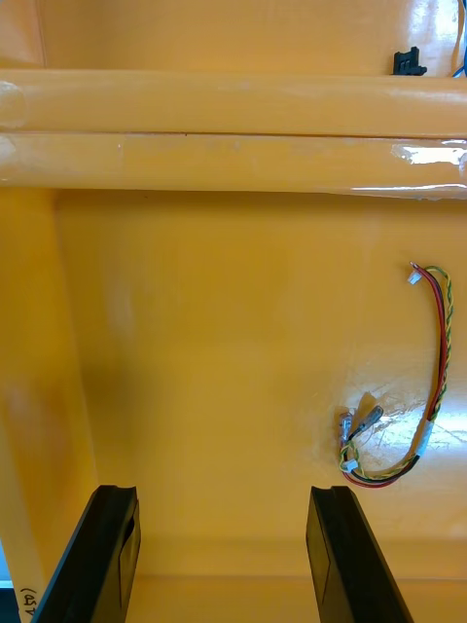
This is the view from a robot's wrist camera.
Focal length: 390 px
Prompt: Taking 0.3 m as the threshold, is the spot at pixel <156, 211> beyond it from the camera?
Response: no

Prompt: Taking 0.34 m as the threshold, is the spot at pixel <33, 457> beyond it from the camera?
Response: no

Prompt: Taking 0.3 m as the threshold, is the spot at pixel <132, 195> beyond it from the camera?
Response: no

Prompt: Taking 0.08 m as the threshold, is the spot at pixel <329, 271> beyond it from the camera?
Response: yes

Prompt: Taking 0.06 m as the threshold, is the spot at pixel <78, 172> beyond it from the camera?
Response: yes

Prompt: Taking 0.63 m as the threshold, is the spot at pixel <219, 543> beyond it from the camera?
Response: no

